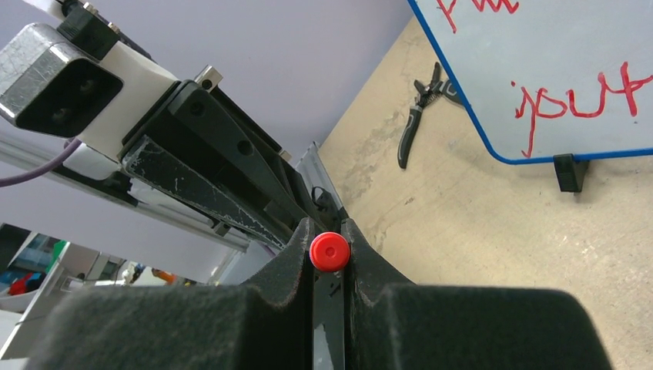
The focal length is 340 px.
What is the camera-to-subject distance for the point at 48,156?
628 millimetres

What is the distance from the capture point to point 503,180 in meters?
0.33

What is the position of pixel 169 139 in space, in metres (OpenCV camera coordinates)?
(-0.090, -0.028, 0.183)

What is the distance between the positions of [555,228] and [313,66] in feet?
1.75

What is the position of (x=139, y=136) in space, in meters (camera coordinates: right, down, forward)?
(-0.104, -0.029, 0.179)

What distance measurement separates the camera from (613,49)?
0.645 ft

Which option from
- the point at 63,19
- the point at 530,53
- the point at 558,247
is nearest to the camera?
the point at 63,19

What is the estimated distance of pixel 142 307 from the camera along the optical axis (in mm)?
32

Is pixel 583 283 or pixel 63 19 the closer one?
pixel 63 19

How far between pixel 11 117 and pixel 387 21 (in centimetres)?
64.9

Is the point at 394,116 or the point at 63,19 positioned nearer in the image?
the point at 63,19

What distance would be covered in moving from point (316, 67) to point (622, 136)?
1.782 feet

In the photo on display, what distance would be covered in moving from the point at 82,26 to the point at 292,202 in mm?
128

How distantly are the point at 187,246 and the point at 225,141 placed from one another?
2.483ft

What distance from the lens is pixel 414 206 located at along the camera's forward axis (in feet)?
1.36

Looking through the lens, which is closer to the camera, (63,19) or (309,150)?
(63,19)

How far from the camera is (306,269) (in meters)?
0.09

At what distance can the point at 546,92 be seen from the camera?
0.786 ft

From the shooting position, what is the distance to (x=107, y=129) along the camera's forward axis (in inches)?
7.12

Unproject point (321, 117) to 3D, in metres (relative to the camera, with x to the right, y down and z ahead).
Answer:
(-0.025, -0.155, 0.721)

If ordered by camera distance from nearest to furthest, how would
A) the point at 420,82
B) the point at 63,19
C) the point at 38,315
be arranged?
the point at 63,19
the point at 420,82
the point at 38,315

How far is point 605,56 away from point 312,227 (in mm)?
212

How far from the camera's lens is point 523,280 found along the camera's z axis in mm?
273
